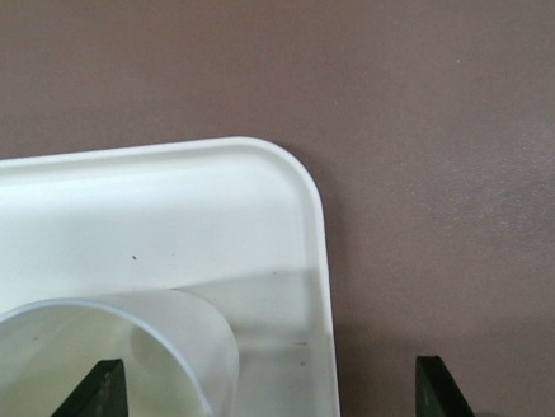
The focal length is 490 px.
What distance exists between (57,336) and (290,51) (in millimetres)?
142

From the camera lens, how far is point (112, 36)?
0.215 metres

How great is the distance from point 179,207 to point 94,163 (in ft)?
0.133

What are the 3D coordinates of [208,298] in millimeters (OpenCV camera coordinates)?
(-28, 36, 205)

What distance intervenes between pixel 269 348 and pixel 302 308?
0.021m

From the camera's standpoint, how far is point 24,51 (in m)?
0.219

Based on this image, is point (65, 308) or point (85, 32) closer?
point (65, 308)

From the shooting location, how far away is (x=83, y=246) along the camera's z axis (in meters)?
0.212

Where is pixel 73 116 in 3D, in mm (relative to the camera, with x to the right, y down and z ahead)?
(-89, -40, 216)

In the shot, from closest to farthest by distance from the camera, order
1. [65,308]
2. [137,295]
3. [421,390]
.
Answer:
[421,390] → [65,308] → [137,295]

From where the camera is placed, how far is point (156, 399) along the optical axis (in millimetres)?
208

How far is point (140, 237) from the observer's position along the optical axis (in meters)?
0.209

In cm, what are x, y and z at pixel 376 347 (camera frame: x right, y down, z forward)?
(4.1, 5.7, 20.2)

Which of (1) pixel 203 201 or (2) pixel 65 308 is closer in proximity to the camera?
(2) pixel 65 308

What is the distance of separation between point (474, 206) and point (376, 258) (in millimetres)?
45

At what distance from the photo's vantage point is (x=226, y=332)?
0.196 meters

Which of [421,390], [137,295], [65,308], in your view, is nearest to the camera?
[421,390]

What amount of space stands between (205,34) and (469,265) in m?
0.147

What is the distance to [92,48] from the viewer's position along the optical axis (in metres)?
0.216

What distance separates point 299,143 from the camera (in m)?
0.206

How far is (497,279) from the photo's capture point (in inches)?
7.74

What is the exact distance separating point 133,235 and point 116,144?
41 mm

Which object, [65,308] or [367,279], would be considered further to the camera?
[367,279]
